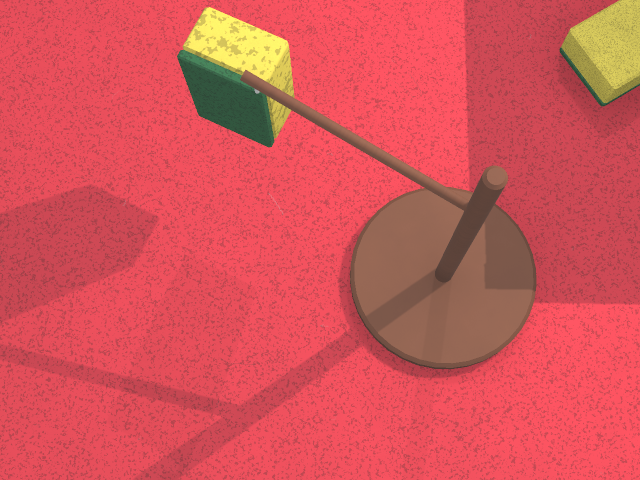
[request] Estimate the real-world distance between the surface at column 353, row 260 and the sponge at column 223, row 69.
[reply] Approximately 21.2 centimetres.
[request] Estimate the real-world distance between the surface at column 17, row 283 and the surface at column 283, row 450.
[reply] Approximately 24.0 centimetres.
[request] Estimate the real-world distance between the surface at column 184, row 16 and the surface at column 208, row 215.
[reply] Approximately 17.6 centimetres.
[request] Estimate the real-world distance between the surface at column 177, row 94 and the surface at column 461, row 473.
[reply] Approximately 36.9 centimetres.
